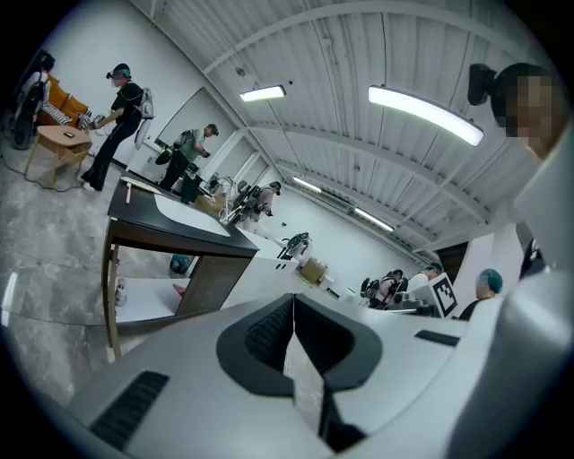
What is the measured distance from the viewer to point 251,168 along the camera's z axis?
464.0 cm

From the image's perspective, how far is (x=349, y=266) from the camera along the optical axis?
4.28 meters

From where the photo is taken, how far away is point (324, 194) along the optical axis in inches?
181.13

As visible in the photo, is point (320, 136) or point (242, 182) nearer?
point (320, 136)

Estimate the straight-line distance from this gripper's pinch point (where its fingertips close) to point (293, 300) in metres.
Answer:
0.01

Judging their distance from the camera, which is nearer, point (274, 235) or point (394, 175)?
point (394, 175)

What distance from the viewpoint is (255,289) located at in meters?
1.75

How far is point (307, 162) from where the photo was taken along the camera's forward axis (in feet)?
12.68

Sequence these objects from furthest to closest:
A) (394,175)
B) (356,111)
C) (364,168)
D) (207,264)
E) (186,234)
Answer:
1. (364,168)
2. (394,175)
3. (356,111)
4. (207,264)
5. (186,234)

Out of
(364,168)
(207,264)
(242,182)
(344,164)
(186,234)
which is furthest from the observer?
(242,182)

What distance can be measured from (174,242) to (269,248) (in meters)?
1.65

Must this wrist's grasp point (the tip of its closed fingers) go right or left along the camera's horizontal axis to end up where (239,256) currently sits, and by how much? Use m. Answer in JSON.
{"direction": "left", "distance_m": 0.302}

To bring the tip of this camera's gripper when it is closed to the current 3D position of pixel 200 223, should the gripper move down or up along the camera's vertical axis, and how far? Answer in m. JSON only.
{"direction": "up", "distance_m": 0.081}

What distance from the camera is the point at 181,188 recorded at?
284.1 cm

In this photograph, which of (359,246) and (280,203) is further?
(280,203)

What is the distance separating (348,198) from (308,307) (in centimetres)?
455.8

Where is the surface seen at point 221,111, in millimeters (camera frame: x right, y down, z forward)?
(-1817, -3175, 2762)

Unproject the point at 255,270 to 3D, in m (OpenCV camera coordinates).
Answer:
(-0.387, 0.471, 1.481)

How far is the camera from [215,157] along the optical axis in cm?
341.8

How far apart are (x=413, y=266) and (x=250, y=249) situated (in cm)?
539.3

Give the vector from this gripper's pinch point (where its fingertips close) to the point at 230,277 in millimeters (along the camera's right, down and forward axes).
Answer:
(-388, 259, 694)

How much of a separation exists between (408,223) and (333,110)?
9.971 ft

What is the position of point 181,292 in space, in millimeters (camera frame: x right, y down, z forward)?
(-721, 429, 721)

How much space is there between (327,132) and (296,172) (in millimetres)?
2274

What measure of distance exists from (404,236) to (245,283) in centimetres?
454.9

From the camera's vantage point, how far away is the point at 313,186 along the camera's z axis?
171.95 inches

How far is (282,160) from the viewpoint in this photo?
472.3cm
